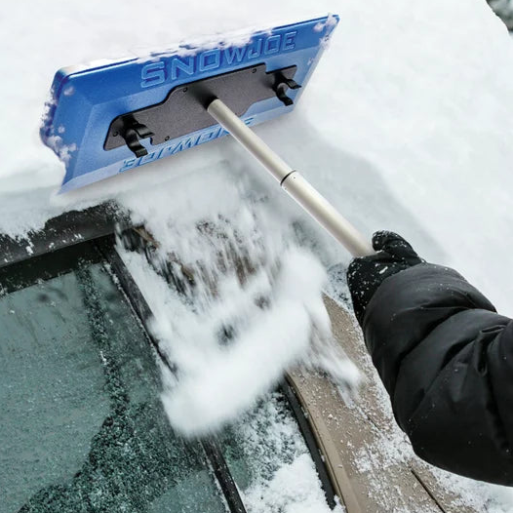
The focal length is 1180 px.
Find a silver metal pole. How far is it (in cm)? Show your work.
Position in the image: (293, 181)
Endpoints: (211, 103), (371, 254)
Span in the image = √((371 − 211)² + (254 − 103)²) = 220 px
Physical span ≈ 35.6 cm
Depth = focal length × physical span / span in the image = 1180 × 35.6 / 220 = 190.9 cm
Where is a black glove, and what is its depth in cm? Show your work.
Position in the image: (378, 268)
Endpoints: (352, 298), (403, 239)
Span in the image = √((403 − 352)² + (298 − 239)²) = 78 px
Physical span ≈ 11.6 cm
Depth = focal length × physical span / span in the image = 1180 × 11.6 / 78 = 175.5 cm
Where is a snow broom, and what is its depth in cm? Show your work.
Position in the image: (190, 109)
Endpoints: (44, 115), (293, 106)
Span in the image = √((293 − 44)² + (115 − 106)²) = 249 px
Physical span ≈ 40.0 cm
Depth = focal length × physical span / span in the image = 1180 × 40.0 / 249 = 189.6 cm
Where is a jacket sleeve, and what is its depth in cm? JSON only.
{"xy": [499, 382], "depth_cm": 146.0}
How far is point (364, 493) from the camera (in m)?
1.80
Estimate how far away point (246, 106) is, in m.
2.02
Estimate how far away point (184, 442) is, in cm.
172.0
